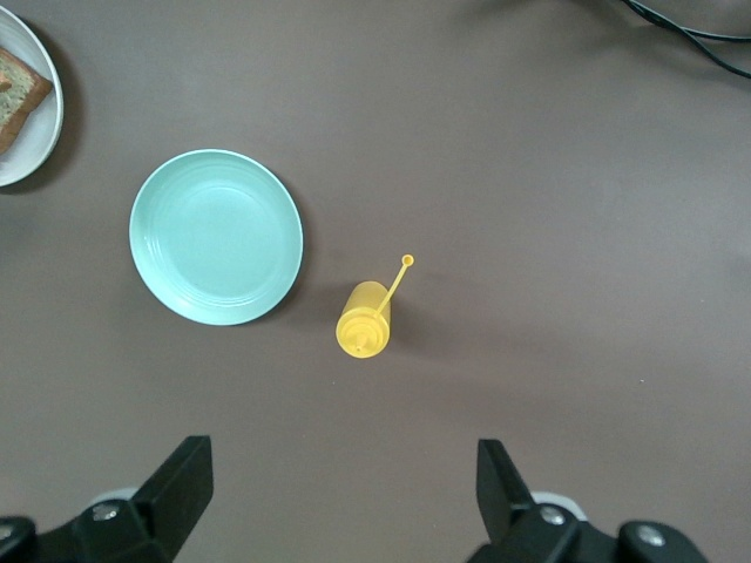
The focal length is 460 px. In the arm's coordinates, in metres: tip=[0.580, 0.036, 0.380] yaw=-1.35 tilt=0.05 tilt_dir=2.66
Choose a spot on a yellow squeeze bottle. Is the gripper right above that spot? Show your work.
Yellow squeeze bottle: pixel (364, 327)
Where the gripper would land: (372, 305)
Gap right in the image ≈ -0.006 m
Gap up in the image ≈ -0.014 m
Image right, in the arm's axes = (cos(yaw), sin(yaw)) = (cos(-1.35), sin(-1.35)) = (0.219, -0.976)
Image up, in the arm's axes = (-sin(yaw), cos(yaw)) = (0.976, 0.219)
Move = gap right * image right + gap up * image up = -0.006 * (0.219, -0.976) + (-0.014) * (0.976, 0.219) = (-0.015, 0.003) m
Target = tip + move = (0.580, 0.036) + (-0.015, 0.003) = (0.565, 0.039) m
Length of the move = sqrt((-0.015)^2 + 0.003^2) = 0.015 m
Lined up (within 0.02 m)? 0.015 < 0.02, so yes
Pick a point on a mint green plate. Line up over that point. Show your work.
Mint green plate: pixel (215, 222)
Where the gripper would land: (372, 305)
Gap right in the image ≈ -0.186 m
Gap up in the image ≈ 0.078 m
Image right, in the arm's axes = (cos(yaw), sin(yaw)) = (cos(-1.35), sin(-1.35)) = (0.219, -0.976)
Image up, in the arm's axes = (-sin(yaw), cos(yaw)) = (0.976, 0.219)
Move = gap right * image right + gap up * image up = -0.186 * (0.219, -0.976) + 0.078 * (0.976, 0.219) = (0.035, 0.199) m
Target = tip + move = (0.580, 0.036) + (0.035, 0.199) = (0.615, 0.235) m
Length of the move = sqrt(0.035^2 + 0.199^2) = 0.202 m
Lined up before moving (within 0.02 m)? 0.202 >= 0.02, so no
